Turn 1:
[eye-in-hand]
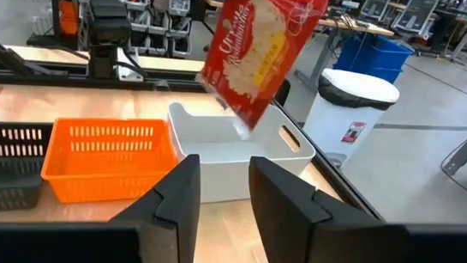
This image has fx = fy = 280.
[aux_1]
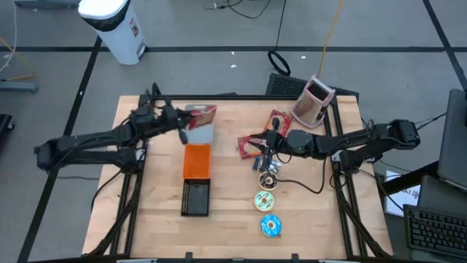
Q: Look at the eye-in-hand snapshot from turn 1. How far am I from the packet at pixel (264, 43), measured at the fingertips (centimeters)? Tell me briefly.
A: Distance is 17.4 cm.
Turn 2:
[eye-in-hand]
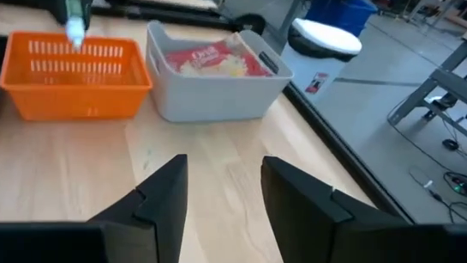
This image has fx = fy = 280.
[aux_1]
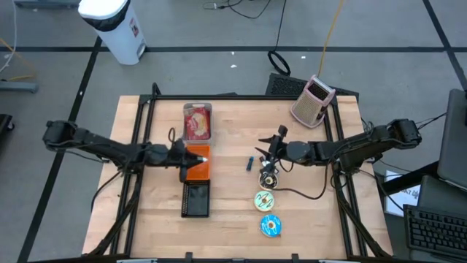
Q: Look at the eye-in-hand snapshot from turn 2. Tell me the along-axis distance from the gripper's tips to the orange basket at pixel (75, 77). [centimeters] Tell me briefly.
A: 27.6 cm from the fingertips.
